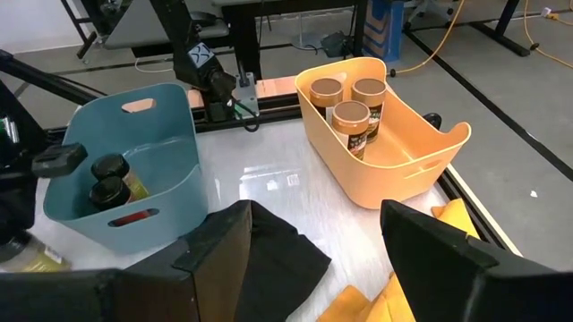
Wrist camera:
Suppose the black cap seen at <110, 165> stays put and the spice jar seen at <351, 114> gets nudged toward it. Seen from the camera, does the spice jar seen at <351, 114> slide left or right?
left
Trimming a strip off just one side edge, which side, left or right, would you crop to cut out the spice jar seen at <351, 114> but keep the black cap seen at <110, 165>?
right
